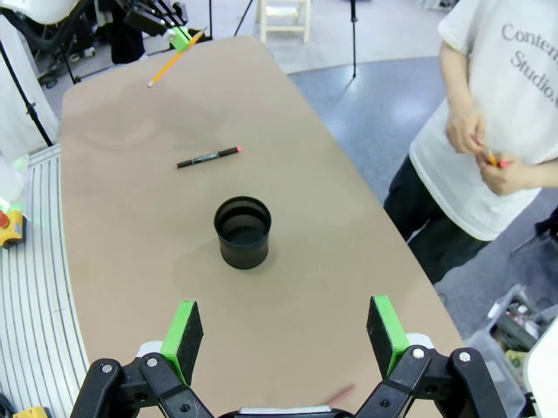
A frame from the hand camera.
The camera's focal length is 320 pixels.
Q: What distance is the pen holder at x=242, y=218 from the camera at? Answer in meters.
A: It's about 0.512 m away.
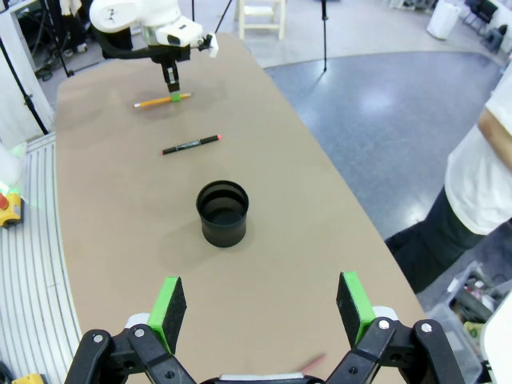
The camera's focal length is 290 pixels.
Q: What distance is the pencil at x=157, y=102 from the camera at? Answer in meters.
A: It's about 0.680 m away.
